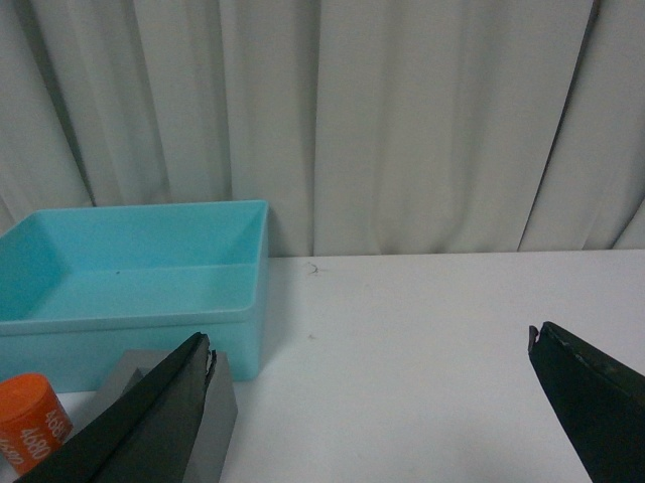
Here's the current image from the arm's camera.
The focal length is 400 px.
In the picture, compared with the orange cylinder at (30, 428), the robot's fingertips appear higher.
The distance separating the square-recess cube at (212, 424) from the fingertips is 25.7 centimetres.
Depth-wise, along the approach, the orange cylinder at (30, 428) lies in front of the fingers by 11.4 centimetres.
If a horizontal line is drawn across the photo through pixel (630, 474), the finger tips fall above it.
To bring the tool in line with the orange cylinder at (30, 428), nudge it left.
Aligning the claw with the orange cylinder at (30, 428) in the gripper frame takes 22.9 centimetres to the left and 19.9 centimetres down.
